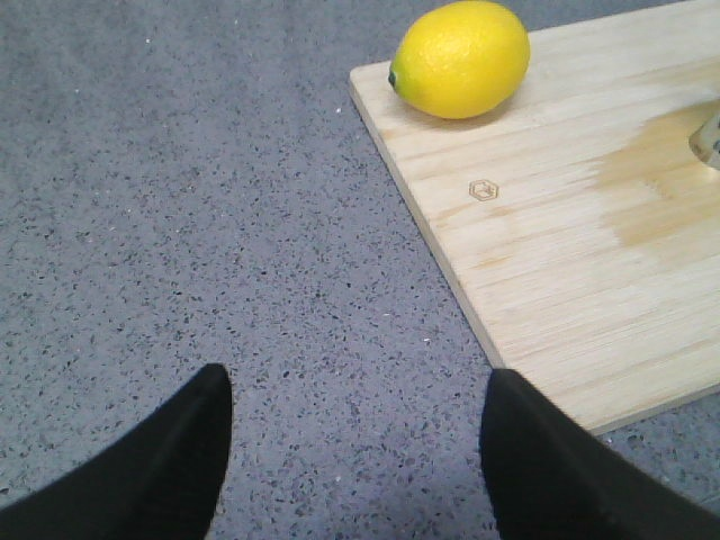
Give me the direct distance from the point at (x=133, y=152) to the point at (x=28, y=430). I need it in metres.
0.184 m.
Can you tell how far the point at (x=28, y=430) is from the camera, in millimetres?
251 mm.
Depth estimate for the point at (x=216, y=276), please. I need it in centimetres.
30.3 cm.
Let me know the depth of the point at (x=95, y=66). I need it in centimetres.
42.4 cm.
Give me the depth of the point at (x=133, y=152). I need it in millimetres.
366 mm.
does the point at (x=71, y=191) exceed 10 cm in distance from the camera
Yep.
